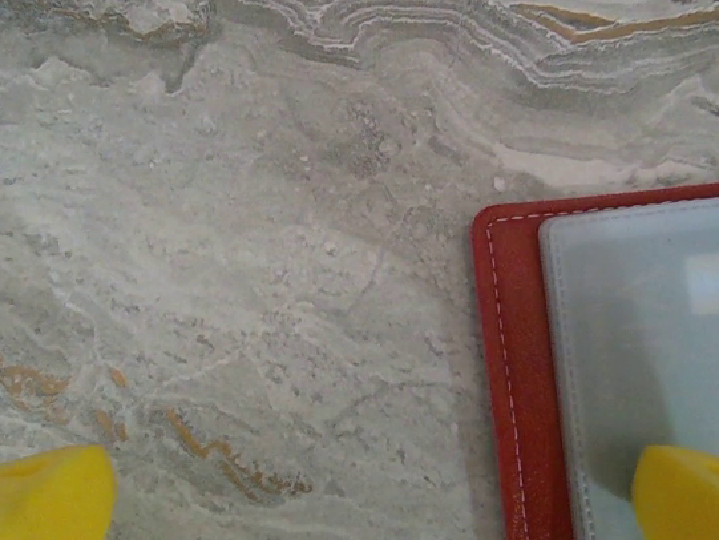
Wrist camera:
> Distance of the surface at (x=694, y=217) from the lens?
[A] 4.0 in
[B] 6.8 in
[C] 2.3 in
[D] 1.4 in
A
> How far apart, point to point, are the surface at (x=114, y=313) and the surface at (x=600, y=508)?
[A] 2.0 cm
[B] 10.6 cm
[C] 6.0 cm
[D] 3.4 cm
B
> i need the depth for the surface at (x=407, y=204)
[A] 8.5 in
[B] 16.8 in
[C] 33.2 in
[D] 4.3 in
D
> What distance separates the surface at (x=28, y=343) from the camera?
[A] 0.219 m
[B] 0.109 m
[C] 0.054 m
B
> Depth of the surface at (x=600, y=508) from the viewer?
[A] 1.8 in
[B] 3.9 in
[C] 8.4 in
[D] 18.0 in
B
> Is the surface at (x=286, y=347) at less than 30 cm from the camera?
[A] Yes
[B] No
A
